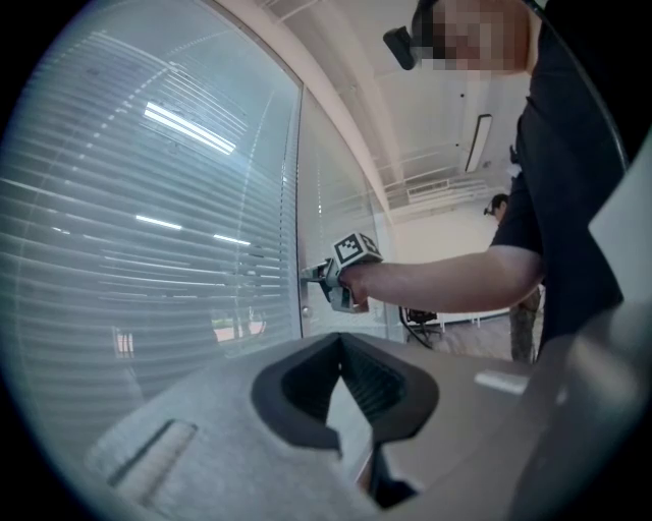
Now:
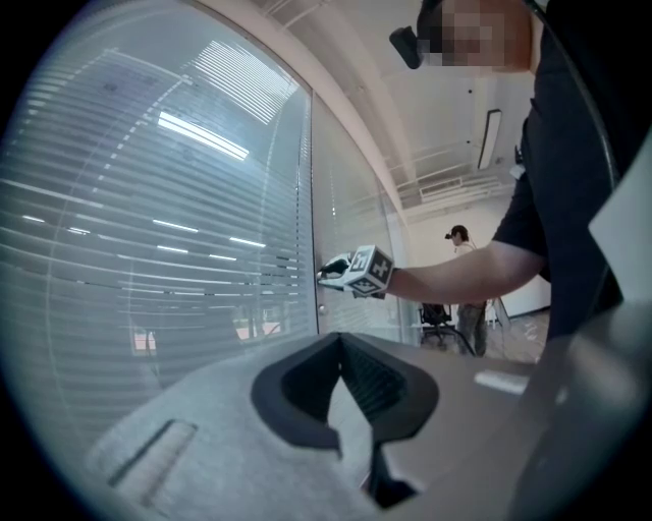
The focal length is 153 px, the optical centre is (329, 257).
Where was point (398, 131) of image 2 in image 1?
[388, 132]
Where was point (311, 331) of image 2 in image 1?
[294, 334]
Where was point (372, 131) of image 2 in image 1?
[362, 130]
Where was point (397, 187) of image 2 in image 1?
[385, 187]
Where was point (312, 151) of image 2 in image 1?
[300, 147]
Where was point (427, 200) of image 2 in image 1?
[414, 201]
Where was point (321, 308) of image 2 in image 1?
[305, 310]
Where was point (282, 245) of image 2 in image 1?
[265, 244]
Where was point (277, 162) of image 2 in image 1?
[263, 157]
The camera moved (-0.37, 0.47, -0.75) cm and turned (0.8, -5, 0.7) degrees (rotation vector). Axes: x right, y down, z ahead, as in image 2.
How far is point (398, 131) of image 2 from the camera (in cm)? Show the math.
Match in image 1: (388, 132)
Lens distortion: too large to triangulate
Depth by eye ≈ 176.0 cm
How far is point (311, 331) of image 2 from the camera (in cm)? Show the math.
Match in image 1: (294, 334)
Lens distortion: small
With the camera's turn undone = (294, 334) rotated by (-0.8, 5, -0.7) degrees = (309, 336)
Parallax in y = 336 - 331 = 5 px, too small to triangulate
Depth by eye ≈ 39.1 cm
